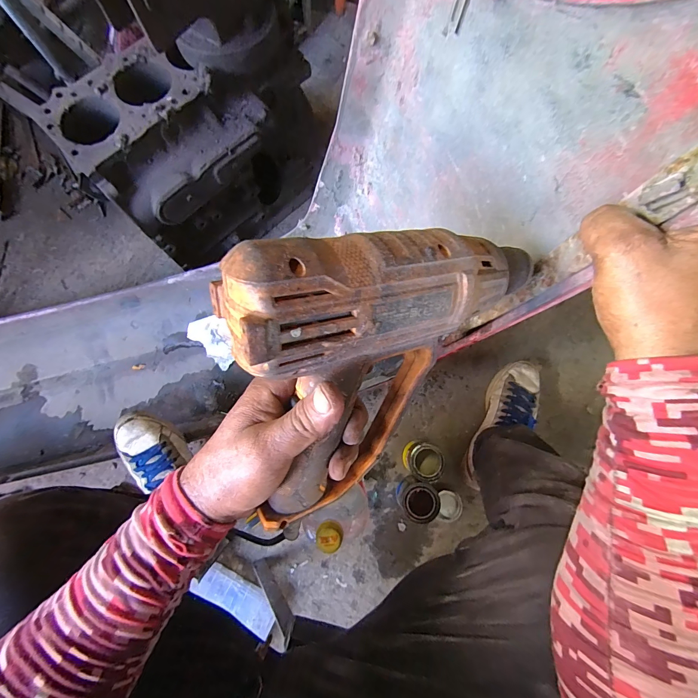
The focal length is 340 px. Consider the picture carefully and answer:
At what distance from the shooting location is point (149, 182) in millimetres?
553

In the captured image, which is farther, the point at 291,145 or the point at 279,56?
the point at 291,145

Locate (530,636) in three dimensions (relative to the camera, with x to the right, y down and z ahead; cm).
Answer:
(13.3, 21.0, 24.6)

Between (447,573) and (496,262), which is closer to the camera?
(496,262)

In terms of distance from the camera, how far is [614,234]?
0.604ft

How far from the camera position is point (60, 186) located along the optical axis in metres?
0.862

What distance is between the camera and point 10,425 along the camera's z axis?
0.723m

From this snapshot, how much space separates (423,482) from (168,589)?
1.677 feet

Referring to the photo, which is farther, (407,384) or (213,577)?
(213,577)

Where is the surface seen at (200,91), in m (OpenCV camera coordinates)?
(-0.238, -0.414, 0.539)

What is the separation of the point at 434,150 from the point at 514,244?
152 mm

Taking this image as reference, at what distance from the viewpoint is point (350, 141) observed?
47.6cm

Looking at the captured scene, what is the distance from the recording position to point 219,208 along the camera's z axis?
69.0cm

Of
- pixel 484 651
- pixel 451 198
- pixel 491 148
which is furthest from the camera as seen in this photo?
pixel 451 198

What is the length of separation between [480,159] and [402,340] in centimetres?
24.1

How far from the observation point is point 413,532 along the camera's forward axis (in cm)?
68.7

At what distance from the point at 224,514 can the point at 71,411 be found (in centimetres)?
74.9

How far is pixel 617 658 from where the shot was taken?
0.589 ft

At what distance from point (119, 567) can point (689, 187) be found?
0.378 metres

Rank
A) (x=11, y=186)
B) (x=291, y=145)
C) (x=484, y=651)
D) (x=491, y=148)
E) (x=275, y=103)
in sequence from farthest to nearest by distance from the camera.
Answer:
(x=11, y=186), (x=291, y=145), (x=275, y=103), (x=491, y=148), (x=484, y=651)

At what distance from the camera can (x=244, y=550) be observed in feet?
2.236

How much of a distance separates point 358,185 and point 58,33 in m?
0.952

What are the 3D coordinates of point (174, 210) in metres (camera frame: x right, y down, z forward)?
(-0.301, -0.238, 0.579)
